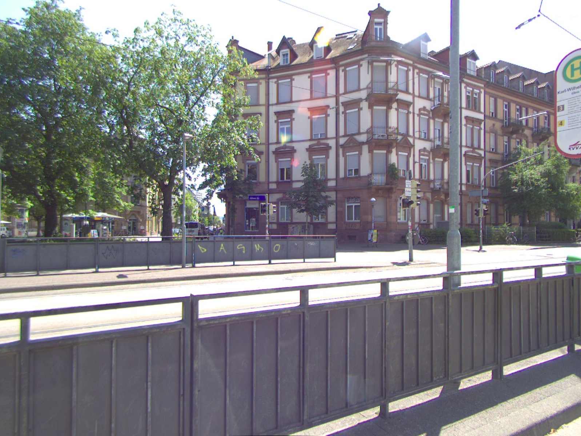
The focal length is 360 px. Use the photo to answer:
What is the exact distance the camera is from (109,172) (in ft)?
63.1

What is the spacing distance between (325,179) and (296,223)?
4.57 meters

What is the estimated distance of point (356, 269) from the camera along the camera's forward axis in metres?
12.1

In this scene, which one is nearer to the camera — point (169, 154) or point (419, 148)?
point (169, 154)

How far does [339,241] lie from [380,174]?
687 cm

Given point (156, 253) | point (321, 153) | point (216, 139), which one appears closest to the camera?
point (156, 253)

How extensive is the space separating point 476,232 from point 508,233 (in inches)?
297

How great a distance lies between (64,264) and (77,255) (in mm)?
362

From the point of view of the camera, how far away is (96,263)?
1012 cm

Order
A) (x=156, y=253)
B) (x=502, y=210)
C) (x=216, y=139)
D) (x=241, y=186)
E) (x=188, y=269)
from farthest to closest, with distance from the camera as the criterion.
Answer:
1. (x=502, y=210)
2. (x=241, y=186)
3. (x=216, y=139)
4. (x=156, y=253)
5. (x=188, y=269)

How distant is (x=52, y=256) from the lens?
378 inches

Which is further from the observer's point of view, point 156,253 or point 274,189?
point 274,189

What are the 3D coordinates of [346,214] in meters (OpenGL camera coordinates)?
(4.99, 0.27, -31.99)

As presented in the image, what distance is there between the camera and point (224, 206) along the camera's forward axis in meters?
35.8

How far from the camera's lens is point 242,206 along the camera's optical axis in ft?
113

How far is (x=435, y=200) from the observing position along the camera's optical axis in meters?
34.6

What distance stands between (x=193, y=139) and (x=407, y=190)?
11.0m

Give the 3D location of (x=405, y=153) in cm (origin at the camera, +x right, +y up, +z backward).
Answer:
(1001, 546, -3177)

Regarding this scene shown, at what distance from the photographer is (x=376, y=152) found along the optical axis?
30736mm

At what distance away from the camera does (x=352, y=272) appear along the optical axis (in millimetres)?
11197

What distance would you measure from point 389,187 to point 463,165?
11.3m

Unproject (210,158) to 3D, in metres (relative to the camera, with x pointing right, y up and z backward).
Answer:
(-4.33, 3.11, -19.28)
